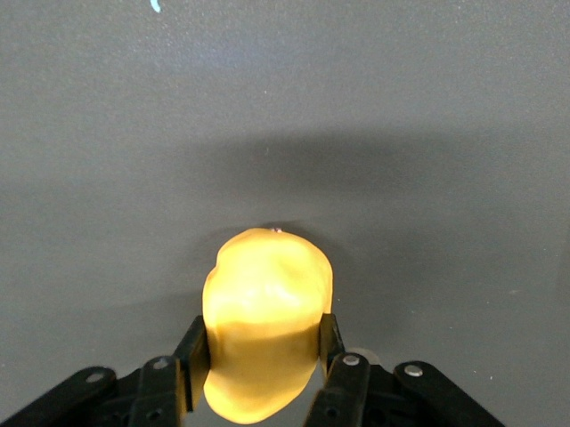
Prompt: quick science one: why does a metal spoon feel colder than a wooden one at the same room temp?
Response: Metal conducts heat away from your hand faster than wood does.

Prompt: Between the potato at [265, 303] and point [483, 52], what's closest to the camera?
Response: Going with the potato at [265, 303].

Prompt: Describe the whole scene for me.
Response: A black two-fingered gripper reaches in from the bottom of the frame, with a smooth, lumpy yellow object between its fingers. Behind it is a plain grey surface with soft shadows and a few small specks. A small light blue mark shows at the top edge.

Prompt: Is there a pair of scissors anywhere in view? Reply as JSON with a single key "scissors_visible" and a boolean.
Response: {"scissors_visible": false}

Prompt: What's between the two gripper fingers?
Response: a lumpy yellow object

